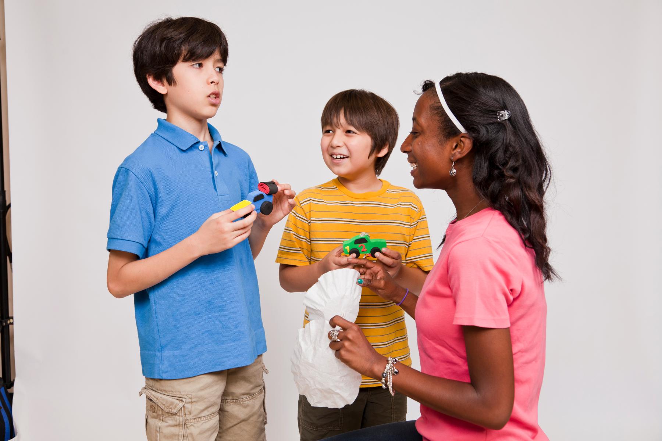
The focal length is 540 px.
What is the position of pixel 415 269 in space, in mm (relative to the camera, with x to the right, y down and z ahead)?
(304, 175, 1935)

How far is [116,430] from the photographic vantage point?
288cm

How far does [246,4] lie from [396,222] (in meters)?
1.68

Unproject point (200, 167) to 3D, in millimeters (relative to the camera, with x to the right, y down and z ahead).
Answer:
(-375, -153, 1545)

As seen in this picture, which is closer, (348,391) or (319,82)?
(348,391)

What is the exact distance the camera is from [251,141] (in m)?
2.87

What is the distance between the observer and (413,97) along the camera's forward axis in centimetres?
302

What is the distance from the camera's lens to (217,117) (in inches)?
112

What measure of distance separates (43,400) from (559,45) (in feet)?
11.7

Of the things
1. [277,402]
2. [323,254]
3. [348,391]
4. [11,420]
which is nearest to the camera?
[348,391]

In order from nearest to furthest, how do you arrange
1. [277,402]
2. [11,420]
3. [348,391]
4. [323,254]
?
[348,391] → [323,254] → [11,420] → [277,402]

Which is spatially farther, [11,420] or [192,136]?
[11,420]

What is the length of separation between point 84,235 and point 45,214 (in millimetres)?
243

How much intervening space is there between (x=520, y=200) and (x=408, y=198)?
732 mm

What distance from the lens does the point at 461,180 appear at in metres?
1.40

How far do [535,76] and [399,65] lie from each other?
0.81 metres

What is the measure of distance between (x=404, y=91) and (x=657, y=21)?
1.51m

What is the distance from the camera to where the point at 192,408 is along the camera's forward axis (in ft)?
4.68

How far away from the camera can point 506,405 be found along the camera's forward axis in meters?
1.14

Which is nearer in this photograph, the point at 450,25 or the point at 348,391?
the point at 348,391

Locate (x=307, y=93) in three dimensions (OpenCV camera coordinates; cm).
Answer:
(-13, -69, 294)

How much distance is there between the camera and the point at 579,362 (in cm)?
322

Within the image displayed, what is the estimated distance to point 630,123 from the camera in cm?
317
